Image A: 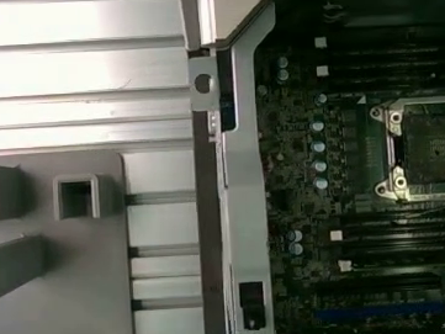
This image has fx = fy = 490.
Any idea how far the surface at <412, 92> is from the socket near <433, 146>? 4.2cm
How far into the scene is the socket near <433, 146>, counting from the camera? 35.6cm
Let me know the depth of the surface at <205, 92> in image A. 22.1cm
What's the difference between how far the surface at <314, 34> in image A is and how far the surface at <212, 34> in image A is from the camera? 13.8cm
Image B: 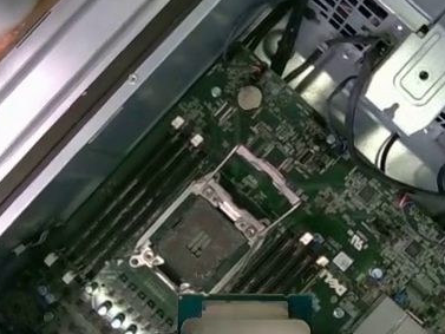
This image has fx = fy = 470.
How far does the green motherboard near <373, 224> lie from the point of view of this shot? 37.9cm
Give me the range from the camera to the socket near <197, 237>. 37.9cm
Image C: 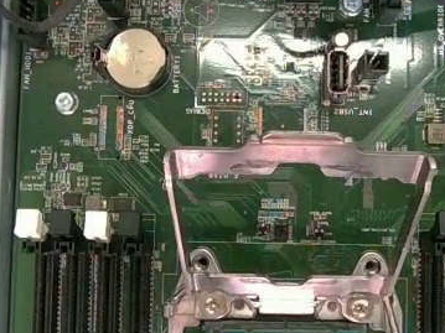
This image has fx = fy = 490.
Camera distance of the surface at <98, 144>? 16.7cm
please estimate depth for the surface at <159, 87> 16.7cm
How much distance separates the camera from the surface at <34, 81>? 17.1cm
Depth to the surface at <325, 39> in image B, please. 40.2cm
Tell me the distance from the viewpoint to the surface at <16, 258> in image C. 16.3cm
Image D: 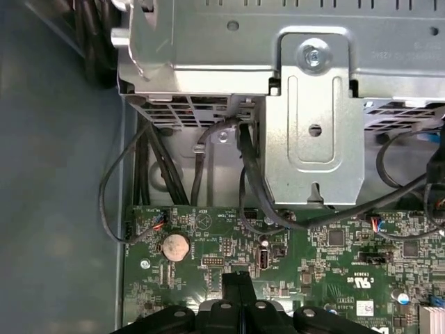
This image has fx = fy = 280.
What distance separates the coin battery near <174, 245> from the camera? 20.6cm
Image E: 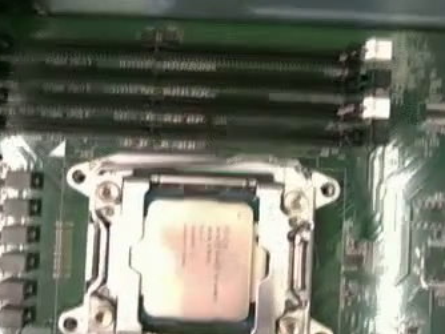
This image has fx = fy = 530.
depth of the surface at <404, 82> 20.7cm
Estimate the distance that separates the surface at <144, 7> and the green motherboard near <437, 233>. 14.0cm
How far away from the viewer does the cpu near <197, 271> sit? 19.1cm
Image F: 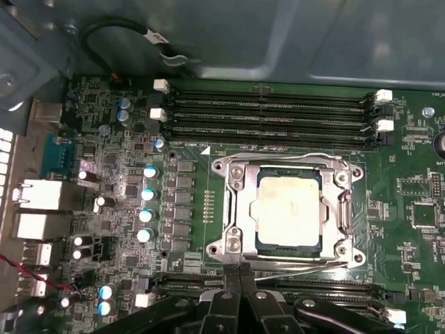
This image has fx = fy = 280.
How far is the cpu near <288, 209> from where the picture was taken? 17.6cm
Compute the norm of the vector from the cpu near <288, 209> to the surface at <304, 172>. 2.8cm
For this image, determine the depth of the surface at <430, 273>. 17.6cm
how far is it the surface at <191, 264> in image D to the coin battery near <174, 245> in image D 2.1cm
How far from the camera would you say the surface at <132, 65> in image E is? 20.1cm
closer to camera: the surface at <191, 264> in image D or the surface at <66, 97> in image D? The surface at <66, 97> in image D
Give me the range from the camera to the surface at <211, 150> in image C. 16.2cm
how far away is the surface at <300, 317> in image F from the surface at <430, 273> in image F 12.8cm
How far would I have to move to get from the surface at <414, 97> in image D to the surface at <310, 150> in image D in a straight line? 6.1cm
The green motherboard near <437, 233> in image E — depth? 20.4cm
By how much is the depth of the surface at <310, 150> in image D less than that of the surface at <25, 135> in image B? 27.5cm
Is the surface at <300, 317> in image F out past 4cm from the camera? Yes
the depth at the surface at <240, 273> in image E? 19.2cm
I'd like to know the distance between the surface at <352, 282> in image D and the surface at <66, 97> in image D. 22.7cm
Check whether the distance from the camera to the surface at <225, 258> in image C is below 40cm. Yes
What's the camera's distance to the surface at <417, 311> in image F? 17.3cm
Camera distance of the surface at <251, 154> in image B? 37.3cm
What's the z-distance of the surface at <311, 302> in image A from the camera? 35.2cm
